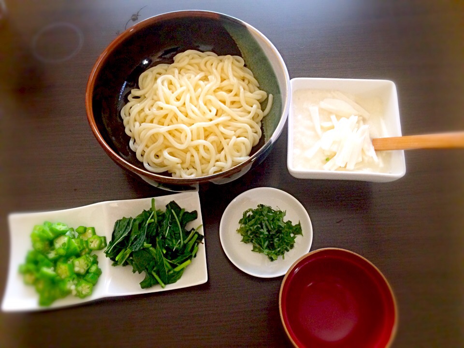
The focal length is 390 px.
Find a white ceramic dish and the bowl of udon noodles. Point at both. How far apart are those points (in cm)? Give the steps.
White ceramic dish: at (361, 92), depth ≈ 41.3 cm
Bowl of udon noodles: at (188, 99), depth ≈ 39.7 cm
Difference in the image plane ≈ 18.1 cm
Depth difference = 41.3 - 39.7 = 1.6 cm
Total distance = √(difference in the image plane² + depth difference²) = √(18.1² + 1.6²) = 18.2 cm
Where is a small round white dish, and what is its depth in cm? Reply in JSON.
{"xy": [245, 250], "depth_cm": 38.4}
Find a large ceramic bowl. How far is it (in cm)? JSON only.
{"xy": [164, 50], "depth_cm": 41.6}
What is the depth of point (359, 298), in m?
0.341
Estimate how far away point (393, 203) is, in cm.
39.8
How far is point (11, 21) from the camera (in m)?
0.390
